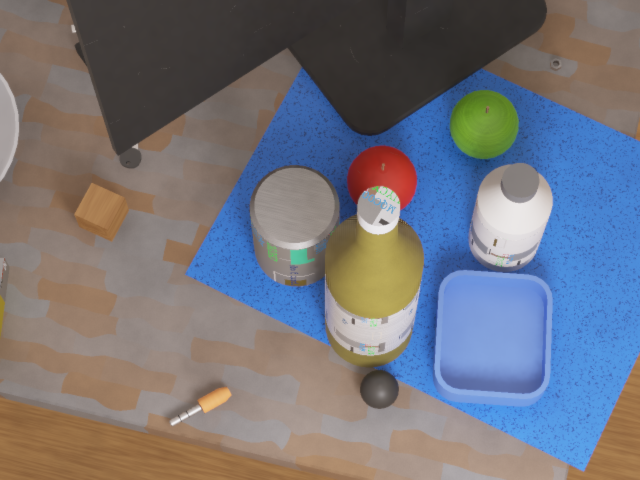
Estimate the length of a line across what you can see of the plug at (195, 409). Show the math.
True size: about 5.6 cm
Opposite edges: (170, 424), (228, 391)
Apparent size = sqrt((228 - 170)^2 + (424 - 391)^2) = 67 px
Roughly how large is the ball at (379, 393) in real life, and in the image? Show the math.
True size: about 3.2 cm
Opposite edges: (379, 370), (379, 408)
Apparent size = 408 - 370 = 38 px
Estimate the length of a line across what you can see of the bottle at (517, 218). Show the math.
True size: about 6.0 cm
Opposite edges: (474, 208), (545, 225)
Apparent size = sqrt((545 - 474)^2 + (225 - 208)^2) = 73 px
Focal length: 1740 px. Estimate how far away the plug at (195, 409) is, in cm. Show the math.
Distance from the camera = focal length * true size / apparent size = 1740 * 5.6 / 67 = 145.4 cm
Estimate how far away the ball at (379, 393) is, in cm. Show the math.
Distance from the camera = focal length * true size / apparent size = 1740 * 3.2 / 38 = 146.5 cm
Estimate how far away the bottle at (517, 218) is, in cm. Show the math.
Distance from the camera = focal length * true size / apparent size = 1740 * 6.0 / 73 = 143.0 cm
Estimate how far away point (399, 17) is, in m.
1.532
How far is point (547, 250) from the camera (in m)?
1.526
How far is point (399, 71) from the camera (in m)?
1.571
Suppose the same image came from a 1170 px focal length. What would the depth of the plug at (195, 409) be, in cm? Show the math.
Distance from the camera = focal length * true size / apparent size = 1170 * 5.6 / 67 = 97.8 cm
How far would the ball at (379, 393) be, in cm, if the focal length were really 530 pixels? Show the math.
Distance from the camera = focal length * true size / apparent size = 530 * 3.2 / 38 = 44.6 cm
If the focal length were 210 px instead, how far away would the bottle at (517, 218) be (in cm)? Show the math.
Distance from the camera = focal length * true size / apparent size = 210 * 6.0 / 73 = 17.3 cm
